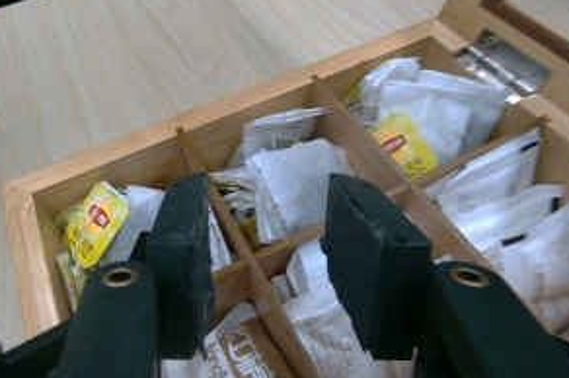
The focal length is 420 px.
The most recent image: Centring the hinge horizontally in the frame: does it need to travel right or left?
Left
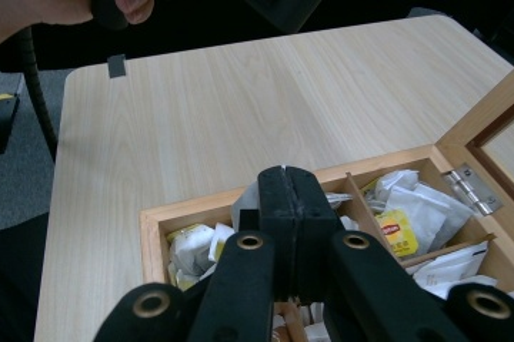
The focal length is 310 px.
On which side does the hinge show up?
Right
